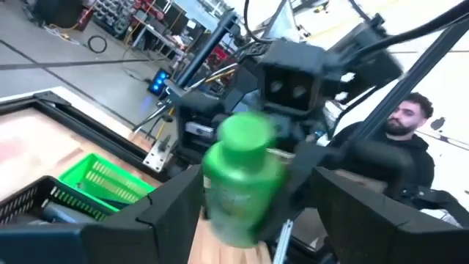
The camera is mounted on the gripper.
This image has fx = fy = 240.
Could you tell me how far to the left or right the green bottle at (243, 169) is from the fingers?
0.007 m left.
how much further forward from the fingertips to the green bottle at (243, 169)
Approximately 0.006 m.
